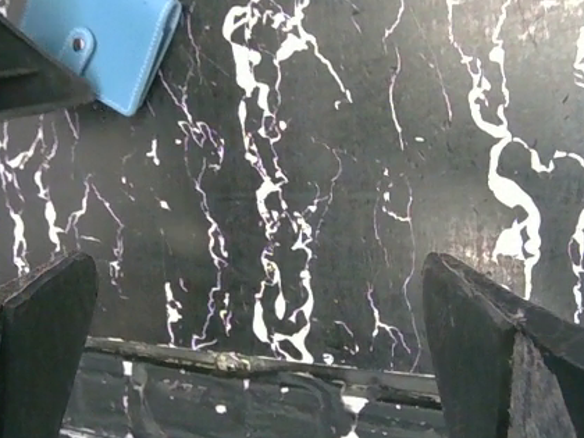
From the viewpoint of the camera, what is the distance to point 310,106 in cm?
34.3

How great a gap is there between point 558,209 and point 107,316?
0.299 metres

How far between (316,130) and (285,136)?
0.020 metres

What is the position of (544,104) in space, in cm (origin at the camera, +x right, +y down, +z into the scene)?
(12.6, -5.7, 29.9)

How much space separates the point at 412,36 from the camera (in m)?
0.316

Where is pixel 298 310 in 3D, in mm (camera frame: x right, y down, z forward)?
(4, 56, 370)

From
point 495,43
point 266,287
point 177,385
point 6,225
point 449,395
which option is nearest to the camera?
point 449,395

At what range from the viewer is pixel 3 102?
0.325 meters

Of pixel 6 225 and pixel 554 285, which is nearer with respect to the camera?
pixel 554 285

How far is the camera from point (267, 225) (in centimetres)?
36.7

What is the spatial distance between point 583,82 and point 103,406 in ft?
1.246

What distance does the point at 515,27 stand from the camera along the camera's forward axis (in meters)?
0.297

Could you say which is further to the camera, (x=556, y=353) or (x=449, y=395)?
(x=449, y=395)

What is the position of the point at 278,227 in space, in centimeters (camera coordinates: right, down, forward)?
(-0.8, 0.5, 36.4)

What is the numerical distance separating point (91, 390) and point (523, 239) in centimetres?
32.1

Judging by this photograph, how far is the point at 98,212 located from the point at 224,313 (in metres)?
0.114

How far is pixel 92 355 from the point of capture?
0.442 metres

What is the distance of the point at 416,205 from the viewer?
331 millimetres

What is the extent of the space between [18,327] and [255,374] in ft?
0.985

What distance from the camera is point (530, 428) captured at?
8.7cm

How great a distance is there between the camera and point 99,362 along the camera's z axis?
440 mm

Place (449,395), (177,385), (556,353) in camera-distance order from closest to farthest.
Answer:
(556,353)
(449,395)
(177,385)

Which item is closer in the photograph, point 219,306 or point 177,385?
point 219,306
